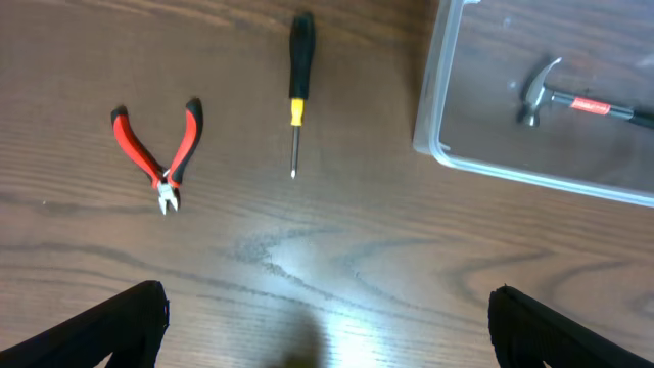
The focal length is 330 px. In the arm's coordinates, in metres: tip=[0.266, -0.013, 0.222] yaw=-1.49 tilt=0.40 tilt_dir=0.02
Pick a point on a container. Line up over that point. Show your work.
Container: at (585, 154)
Spot straight below the gripper: (322, 204)
Gap right in the picture ≈ 0.260 m
Gap up in the picture ≈ 0.052 m
Picture right, in the arm's axes = (cos(yaw), sin(yaw)) = (cos(-1.49), sin(-1.49)) = (0.081, -0.997)
Picture up, in the arm's axes = (-sin(yaw), cos(yaw)) = (0.997, 0.081)
Move = gap right × picture right + gap up × picture up = 0.260 × (0.081, -0.997) + 0.052 × (0.997, 0.081) = (0.073, -0.255) m
Target = tip + move = (0.266, -0.013) + (0.073, -0.255) = (0.339, -0.268) m
Distance to move = √(0.073² + (-0.255)²) = 0.265 m
Lined up to begin with (within 0.02 m)? 0.265 ≥ 0.02, so no
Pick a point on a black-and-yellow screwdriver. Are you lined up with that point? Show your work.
Black-and-yellow screwdriver: at (302, 30)
Spot straight below the gripper: (322, 204)
Gap right in the picture ≈ -0.020 m
Gap up in the picture ≈ 0.165 m
Picture right, in the arm's axes = (cos(yaw), sin(yaw)) = (cos(-1.49), sin(-1.49)) = (0.081, -0.997)
Picture up, in the arm's axes = (-sin(yaw), cos(yaw)) = (0.997, 0.081)
Move = gap right × picture right + gap up × picture up = -0.020 × (0.081, -0.997) + 0.165 × (0.997, 0.081) = (0.163, 0.033) m
Target = tip + move = (0.266, -0.013) + (0.163, 0.033) = (0.429, 0.020) m
Distance to move = √(0.163² + 0.033²) = 0.166 m
Lined up (within 0.02 m)? 0.166 ≥ 0.02, so no
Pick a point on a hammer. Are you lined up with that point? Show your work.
Hammer: at (629, 113)
Spot straight below the gripper: (322, 204)
Gap right in the picture ≈ 0.300 m
Gap up in the picture ≈ 0.092 m
Picture right, in the arm's axes = (cos(yaw), sin(yaw)) = (cos(-1.49), sin(-1.49)) = (0.081, -0.997)
Picture up, in the arm's axes = (-sin(yaw), cos(yaw)) = (0.997, 0.081)
Move = gap right × picture right + gap up × picture up = 0.300 × (0.081, -0.997) + 0.092 × (0.997, 0.081) = (0.116, -0.292) m
Target = tip + move = (0.266, -0.013) + (0.116, -0.292) = (0.382, -0.305) m
Distance to move = √(0.116² + (-0.292)²) = 0.314 m
Lined up (within 0.02 m)? 0.314 ≥ 0.02, so no
